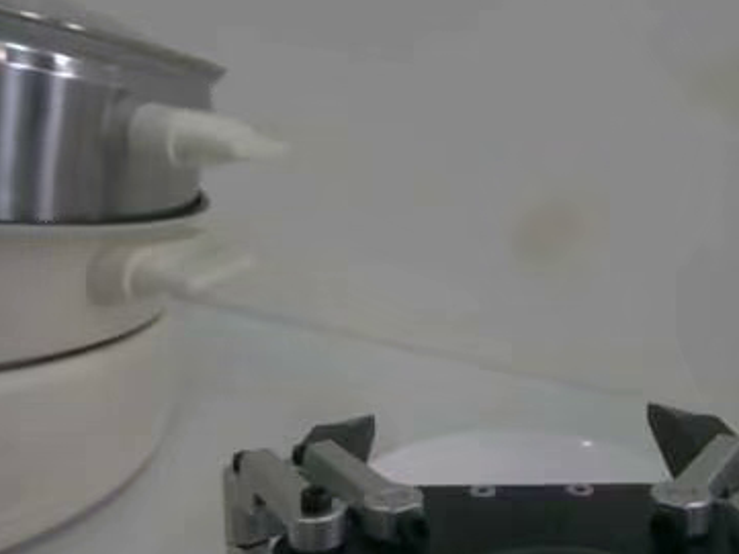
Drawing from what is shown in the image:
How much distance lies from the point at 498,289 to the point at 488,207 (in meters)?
0.077

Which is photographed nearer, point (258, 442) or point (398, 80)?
point (258, 442)

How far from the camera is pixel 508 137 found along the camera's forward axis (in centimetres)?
59.9

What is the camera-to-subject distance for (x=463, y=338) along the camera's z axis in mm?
636

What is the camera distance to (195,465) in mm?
402

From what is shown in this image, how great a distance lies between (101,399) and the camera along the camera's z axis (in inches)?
12.70

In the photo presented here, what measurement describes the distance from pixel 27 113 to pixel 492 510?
21.2 centimetres

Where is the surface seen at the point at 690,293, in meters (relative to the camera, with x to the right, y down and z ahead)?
(0.302, 0.016, 0.600)

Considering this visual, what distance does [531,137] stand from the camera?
596mm

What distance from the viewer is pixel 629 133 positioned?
22.88 inches

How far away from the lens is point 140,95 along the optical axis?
11.58 inches

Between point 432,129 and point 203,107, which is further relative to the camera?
point 432,129

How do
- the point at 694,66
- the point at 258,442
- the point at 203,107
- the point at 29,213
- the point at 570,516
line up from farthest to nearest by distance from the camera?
1. the point at 694,66
2. the point at 258,442
3. the point at 203,107
4. the point at 29,213
5. the point at 570,516

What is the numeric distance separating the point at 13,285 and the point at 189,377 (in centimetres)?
25.1

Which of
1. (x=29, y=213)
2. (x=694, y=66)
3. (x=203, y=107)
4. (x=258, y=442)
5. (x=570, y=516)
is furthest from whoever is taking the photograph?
(x=694, y=66)

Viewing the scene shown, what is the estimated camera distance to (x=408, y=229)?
2.056 feet

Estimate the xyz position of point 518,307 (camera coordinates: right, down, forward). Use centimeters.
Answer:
(14.1, 2.9, 62.5)

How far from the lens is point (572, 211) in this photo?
0.602 metres

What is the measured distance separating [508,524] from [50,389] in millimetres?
216

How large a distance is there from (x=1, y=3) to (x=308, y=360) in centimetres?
37.3

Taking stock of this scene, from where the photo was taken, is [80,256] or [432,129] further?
[432,129]

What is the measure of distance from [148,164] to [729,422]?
56.0cm

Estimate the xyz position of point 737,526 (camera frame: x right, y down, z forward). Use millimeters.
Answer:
(81, 55, 138)
